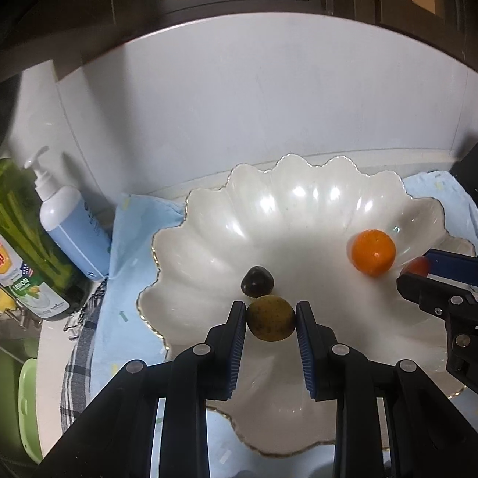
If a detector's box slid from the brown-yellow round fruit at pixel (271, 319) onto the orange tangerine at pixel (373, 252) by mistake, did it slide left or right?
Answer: Right.
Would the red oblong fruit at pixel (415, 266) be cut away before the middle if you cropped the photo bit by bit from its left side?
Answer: No.
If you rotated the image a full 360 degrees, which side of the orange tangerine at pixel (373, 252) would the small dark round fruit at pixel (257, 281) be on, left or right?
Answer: Left.
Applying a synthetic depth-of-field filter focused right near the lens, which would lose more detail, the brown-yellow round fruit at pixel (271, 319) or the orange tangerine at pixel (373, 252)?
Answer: The orange tangerine.
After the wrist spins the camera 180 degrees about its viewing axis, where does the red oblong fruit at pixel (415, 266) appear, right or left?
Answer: Left.
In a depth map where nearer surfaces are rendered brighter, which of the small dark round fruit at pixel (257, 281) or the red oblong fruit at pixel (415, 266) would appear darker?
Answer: The small dark round fruit.
